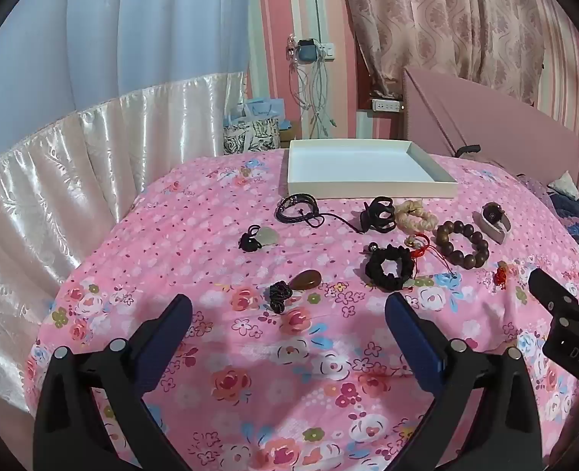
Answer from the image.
Say the depth of the empty white tray @ (363, 170). Report lengths in centimetres. Digits only.
Answer:
46.2
Depth comparison between the pink floral bedspread @ (249, 369) and the brown stone pendant @ (304, 281): which is farther?
Answer:
brown stone pendant
What depth does the camera see the point at (225, 376) at in centimetres? Digits only.
Answer:
17.3
